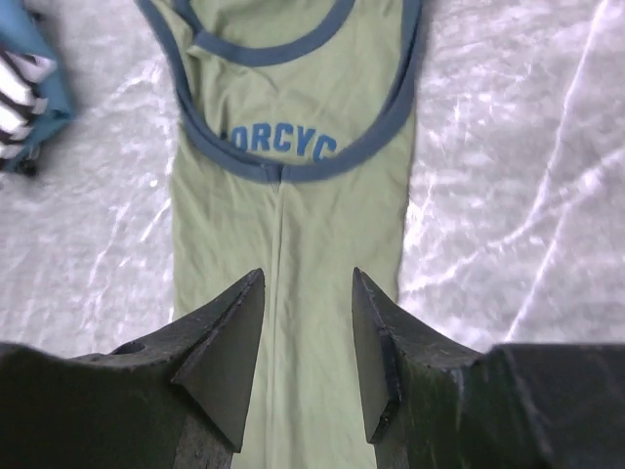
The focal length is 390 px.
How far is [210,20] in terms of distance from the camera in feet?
1.283

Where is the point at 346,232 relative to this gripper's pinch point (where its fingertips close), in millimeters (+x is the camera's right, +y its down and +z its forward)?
(28, -19, 191)

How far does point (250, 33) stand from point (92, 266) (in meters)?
0.329

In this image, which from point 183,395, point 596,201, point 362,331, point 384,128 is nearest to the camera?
point 183,395

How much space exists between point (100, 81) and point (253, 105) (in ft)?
0.735

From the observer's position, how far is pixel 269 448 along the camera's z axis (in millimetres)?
371

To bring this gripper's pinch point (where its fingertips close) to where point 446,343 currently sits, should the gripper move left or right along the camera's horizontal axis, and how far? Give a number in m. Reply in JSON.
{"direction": "right", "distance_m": 0.032}

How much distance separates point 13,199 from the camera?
0.524 m

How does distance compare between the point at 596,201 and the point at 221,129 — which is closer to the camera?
the point at 596,201

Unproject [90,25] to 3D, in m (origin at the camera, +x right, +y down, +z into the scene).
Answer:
(-0.282, -0.253, 0.465)

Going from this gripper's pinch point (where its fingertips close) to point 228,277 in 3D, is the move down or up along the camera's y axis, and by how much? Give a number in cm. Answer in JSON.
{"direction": "down", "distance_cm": 2.7}

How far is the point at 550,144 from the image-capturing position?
0.281 metres

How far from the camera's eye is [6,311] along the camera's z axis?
0.531 m

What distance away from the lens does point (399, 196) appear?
323 millimetres

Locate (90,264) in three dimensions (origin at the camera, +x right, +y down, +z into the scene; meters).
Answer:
(-0.282, 0.039, 0.466)

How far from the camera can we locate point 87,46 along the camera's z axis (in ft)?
1.532

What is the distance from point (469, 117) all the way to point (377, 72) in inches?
3.45

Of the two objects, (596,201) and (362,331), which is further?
(596,201)

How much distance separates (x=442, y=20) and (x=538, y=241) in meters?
0.192

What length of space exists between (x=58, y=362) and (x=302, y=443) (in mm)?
367

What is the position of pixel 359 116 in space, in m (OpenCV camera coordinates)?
(0.035, -0.102, 0.336)

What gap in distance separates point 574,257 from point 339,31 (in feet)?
0.879

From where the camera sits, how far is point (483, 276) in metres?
0.299

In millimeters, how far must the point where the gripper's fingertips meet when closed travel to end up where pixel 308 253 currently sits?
205

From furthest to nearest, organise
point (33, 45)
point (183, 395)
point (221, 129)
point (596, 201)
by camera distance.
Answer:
point (33, 45)
point (221, 129)
point (596, 201)
point (183, 395)

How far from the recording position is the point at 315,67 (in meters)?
0.352

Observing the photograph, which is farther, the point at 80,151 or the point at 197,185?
the point at 80,151
